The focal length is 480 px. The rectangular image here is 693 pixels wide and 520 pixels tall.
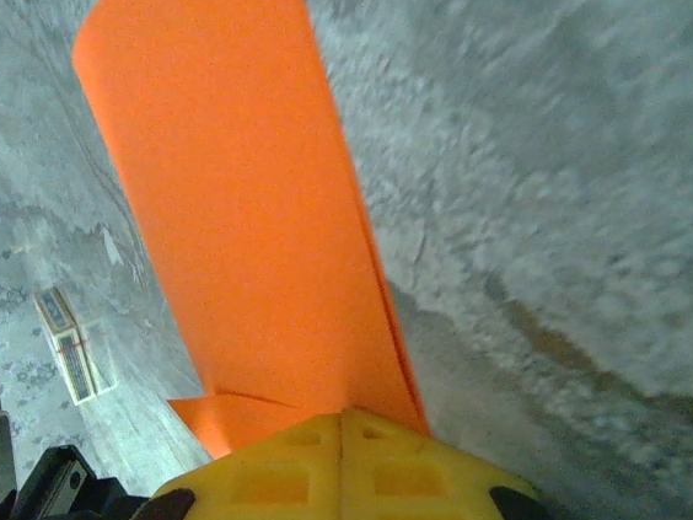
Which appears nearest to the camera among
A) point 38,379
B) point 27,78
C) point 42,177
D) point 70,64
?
point 70,64

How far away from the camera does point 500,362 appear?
6.2 centimetres

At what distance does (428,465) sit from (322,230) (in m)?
0.040

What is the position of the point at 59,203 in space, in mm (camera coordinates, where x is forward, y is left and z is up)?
(268, 164, 32)

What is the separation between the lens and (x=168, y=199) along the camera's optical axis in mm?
127

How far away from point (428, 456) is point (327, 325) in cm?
2.9

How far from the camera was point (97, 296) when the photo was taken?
0.887 feet

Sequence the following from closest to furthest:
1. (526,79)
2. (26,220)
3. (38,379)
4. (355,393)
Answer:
(526,79) → (355,393) → (26,220) → (38,379)

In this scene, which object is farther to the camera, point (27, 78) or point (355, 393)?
point (27, 78)

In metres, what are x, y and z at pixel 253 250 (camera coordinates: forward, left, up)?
(0.102, 0.020, 0.002)

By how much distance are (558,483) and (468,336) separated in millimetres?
21

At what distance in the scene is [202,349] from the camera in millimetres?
145

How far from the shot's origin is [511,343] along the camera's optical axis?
60 mm

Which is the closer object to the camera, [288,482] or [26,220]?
[288,482]

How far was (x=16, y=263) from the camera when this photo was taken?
0.651 meters

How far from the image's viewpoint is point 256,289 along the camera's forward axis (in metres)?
0.106

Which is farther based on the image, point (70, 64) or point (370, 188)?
point (70, 64)

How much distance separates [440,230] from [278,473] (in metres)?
0.043

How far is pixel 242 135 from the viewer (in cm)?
9.1

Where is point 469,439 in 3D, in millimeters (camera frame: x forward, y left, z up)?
(71, -18, -27)

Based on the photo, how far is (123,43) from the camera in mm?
119

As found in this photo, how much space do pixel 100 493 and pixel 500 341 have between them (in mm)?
188

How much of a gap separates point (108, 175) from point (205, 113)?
0.094m
